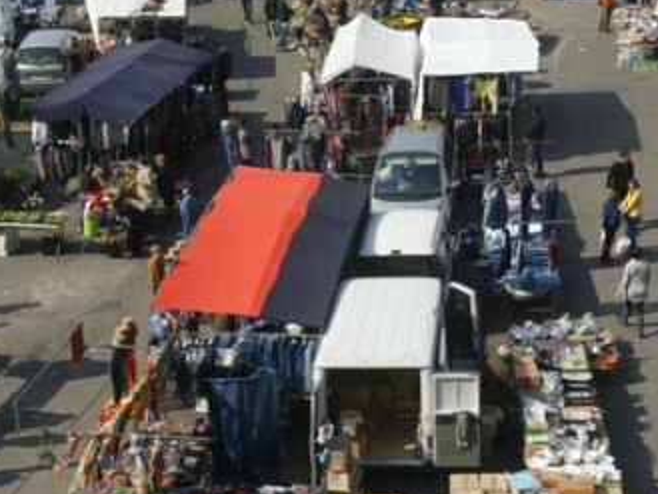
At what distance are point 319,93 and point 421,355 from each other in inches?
403

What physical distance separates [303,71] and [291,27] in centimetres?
351

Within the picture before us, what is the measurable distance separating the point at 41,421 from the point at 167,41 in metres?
11.8

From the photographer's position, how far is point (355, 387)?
531 inches

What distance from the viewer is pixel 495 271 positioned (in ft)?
56.0

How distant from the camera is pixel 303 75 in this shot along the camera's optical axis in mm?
25237

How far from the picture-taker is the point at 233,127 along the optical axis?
21.4 meters

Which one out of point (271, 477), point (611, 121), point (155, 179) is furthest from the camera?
point (611, 121)

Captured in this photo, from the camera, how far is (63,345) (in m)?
15.9

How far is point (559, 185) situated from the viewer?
69.8ft

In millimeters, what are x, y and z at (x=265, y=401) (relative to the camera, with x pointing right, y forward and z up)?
(-671, 12542, -1581)

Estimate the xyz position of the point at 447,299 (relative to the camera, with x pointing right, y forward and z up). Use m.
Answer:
(1.42, 15.47, -0.64)

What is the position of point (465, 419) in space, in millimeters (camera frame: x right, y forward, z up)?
(1326, 12627, -1721)

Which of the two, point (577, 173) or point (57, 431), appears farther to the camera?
point (577, 173)

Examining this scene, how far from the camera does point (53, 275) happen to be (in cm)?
1803

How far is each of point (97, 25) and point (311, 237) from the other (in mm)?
13861

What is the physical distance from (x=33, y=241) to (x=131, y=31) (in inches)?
374

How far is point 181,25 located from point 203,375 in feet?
49.4

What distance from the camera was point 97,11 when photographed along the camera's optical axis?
27.1 metres

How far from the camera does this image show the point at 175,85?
21.7m

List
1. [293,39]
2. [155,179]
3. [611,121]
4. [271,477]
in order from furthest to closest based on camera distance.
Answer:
[293,39], [611,121], [155,179], [271,477]

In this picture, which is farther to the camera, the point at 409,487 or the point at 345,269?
the point at 345,269

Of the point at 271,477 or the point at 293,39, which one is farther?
the point at 293,39
